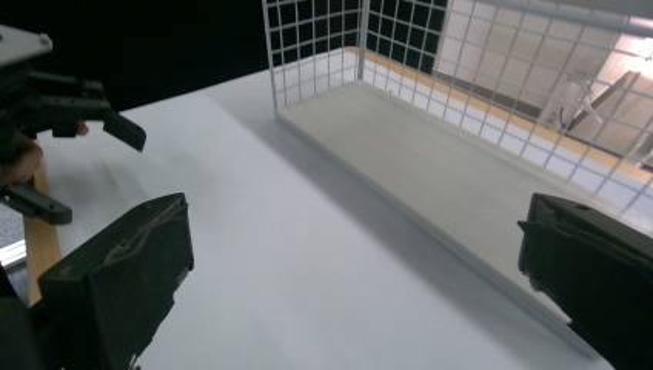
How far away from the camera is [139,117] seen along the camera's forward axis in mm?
457

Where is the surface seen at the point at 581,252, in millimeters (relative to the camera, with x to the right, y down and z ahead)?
(54, 14, 70)

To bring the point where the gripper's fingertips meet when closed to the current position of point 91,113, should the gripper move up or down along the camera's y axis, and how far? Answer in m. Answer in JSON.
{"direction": "up", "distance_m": 0.069}

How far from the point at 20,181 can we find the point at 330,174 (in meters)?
0.259

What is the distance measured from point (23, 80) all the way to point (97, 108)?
5.1 centimetres

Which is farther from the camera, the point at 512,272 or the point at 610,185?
the point at 610,185

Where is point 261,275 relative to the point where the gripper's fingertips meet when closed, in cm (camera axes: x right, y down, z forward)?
(-6.2, 6.7, 16.0)

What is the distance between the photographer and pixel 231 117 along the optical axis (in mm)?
452

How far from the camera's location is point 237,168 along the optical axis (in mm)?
372

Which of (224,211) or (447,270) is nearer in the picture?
(447,270)

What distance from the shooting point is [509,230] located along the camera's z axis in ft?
0.928

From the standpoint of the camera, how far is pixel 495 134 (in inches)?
16.04

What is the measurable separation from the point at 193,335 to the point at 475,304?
207mm

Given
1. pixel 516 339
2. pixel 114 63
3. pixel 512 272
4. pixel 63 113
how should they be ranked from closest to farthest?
pixel 516 339
pixel 512 272
pixel 63 113
pixel 114 63

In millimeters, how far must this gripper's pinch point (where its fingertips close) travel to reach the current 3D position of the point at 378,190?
222

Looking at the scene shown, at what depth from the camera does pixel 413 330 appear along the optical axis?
0.236 meters

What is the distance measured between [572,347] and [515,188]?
5.67 inches

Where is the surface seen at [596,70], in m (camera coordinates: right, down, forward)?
(1.068, -0.451, 1.310)

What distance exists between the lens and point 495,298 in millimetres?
253

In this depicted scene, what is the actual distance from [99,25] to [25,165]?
0.935m

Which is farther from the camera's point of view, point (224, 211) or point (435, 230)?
point (224, 211)

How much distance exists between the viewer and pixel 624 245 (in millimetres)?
64

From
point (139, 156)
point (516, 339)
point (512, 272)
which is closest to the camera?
point (516, 339)

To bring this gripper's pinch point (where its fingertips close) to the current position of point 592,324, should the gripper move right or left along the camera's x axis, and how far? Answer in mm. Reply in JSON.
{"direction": "right", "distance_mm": 47}

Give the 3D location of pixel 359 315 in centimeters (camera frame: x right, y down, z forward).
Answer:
(2.5, 9.6, 24.6)

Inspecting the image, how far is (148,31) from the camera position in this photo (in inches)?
38.82

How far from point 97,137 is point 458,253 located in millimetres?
436
